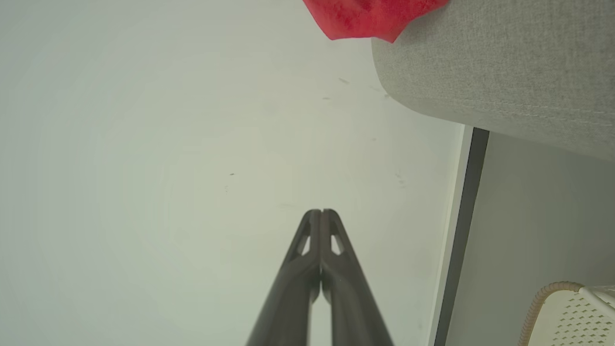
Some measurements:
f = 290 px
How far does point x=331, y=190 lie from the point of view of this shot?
0.653 m
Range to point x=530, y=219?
0.519 m
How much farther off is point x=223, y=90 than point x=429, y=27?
0.335 m
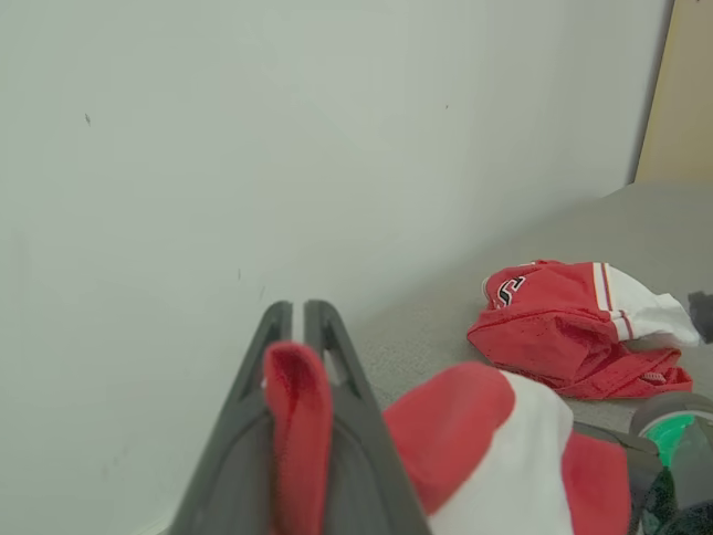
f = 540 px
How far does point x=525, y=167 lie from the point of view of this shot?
1.088 m
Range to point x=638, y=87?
1.382 m
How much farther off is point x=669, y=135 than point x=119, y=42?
0.860 m
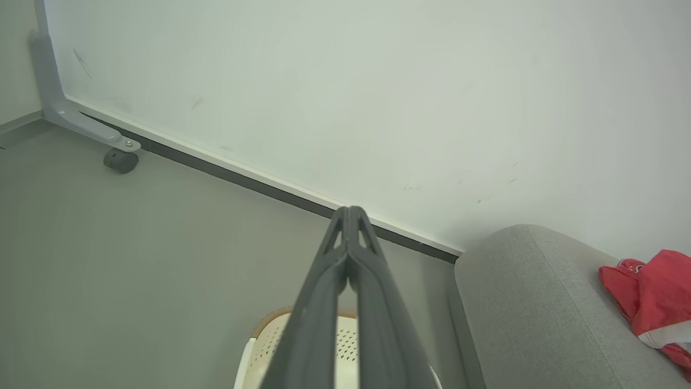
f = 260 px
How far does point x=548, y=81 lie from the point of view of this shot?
0.512 m
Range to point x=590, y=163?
0.616 m
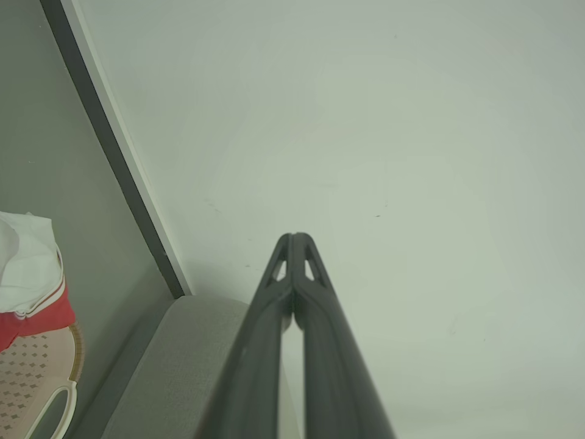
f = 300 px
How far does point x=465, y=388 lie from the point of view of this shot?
0.916 m
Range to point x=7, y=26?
0.455 m
